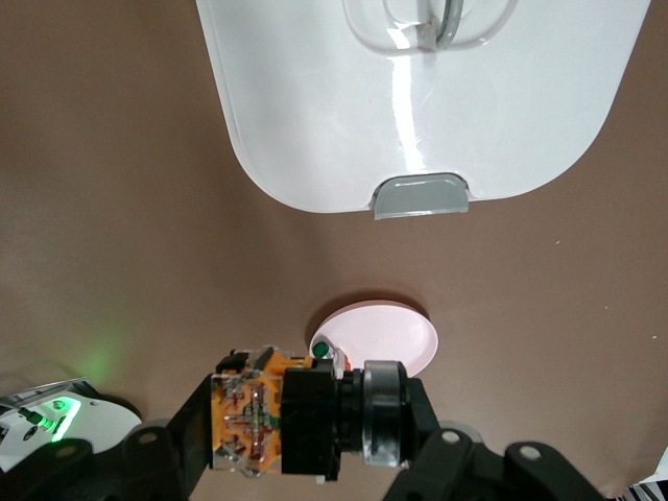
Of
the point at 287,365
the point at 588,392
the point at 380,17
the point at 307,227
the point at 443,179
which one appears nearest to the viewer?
the point at 287,365

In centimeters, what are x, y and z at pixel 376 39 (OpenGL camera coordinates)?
(2.1, 11.5, -21.4)

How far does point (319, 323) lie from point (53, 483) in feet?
1.519

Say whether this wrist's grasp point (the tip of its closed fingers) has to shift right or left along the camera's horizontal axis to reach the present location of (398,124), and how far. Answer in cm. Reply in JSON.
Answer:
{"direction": "right", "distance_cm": 4.7}

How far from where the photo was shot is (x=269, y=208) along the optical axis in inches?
17.35

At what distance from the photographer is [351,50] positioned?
0.215 meters

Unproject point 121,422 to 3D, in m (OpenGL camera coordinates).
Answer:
(-0.342, -0.265, -0.635)

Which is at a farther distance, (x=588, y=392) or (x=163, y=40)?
(x=588, y=392)

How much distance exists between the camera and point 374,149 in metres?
0.251

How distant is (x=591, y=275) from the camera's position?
0.531m

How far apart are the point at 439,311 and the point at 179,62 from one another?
16.68 inches

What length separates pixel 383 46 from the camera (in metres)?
0.217

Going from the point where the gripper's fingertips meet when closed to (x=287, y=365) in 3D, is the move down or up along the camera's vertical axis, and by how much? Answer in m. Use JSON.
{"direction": "up", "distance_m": 0.024}

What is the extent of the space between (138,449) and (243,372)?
3.8cm

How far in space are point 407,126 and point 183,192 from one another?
27.2cm

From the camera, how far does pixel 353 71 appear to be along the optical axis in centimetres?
22.2

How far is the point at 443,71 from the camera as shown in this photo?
8.85 inches

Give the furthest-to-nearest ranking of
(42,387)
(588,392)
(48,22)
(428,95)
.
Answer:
(588,392), (42,387), (48,22), (428,95)

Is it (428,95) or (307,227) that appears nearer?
(428,95)

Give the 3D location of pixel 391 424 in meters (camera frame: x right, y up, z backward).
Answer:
(0.017, -0.054, -0.128)

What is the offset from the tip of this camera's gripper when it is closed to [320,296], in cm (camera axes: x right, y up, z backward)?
(-1.1, 0.8, -36.0)

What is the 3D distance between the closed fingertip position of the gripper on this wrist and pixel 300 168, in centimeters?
14.9

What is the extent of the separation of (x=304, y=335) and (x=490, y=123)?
1.309ft

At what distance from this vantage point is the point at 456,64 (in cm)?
22.3

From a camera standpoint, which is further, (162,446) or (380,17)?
(380,17)

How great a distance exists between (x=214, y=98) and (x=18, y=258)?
30.7 cm

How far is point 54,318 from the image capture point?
519mm
